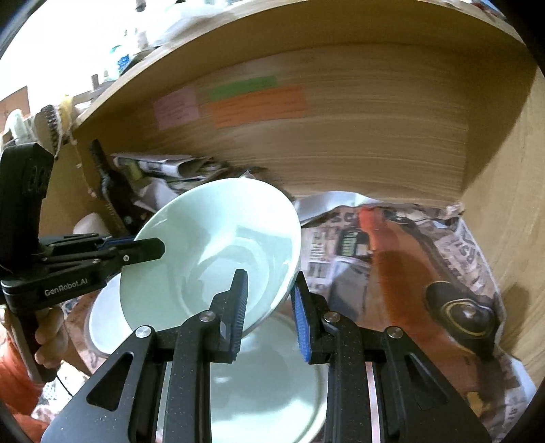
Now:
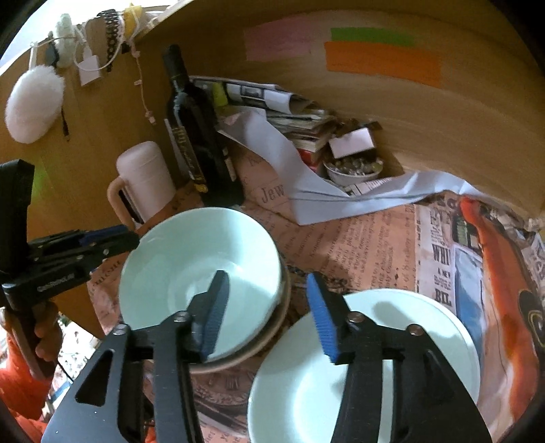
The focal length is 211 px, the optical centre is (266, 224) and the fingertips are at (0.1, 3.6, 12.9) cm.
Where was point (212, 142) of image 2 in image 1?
[133, 211]
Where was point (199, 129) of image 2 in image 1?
[122, 203]
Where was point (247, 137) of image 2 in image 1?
[158, 201]
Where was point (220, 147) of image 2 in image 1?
[139, 214]
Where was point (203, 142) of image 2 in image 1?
[127, 212]
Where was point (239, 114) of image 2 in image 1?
[148, 186]
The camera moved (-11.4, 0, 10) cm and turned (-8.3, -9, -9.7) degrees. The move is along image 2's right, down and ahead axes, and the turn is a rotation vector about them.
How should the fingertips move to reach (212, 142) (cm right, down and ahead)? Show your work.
Match in image 1: (133, 211)
Lens distortion: too large to triangulate
Depth by eye ≈ 26.7 cm
Right of the camera ≈ -7.4 cm
Down from the camera ≈ -11.3 cm
Offset = (right, down, depth) - fingertips = (-7.4, -11.3, 26.7) - (0.1, 3.6, 12.9) = (-7.5, -14.9, 13.8) cm
Would the fingertips close on that exact spot? no
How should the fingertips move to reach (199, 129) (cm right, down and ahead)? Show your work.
Match in image 1: (122, 203)
Lens distortion: too large to triangulate
Depth by eye ≈ 25.0 cm
Right of the camera ≈ -8.9 cm
Down from the camera ≈ -12.6 cm
Offset = (right, down, depth) - fingertips = (-8.9, -12.6, 25.0) - (0.1, 3.6, 12.9) = (-9.0, -16.2, 12.1) cm
Would the fingertips close on that exact spot? no
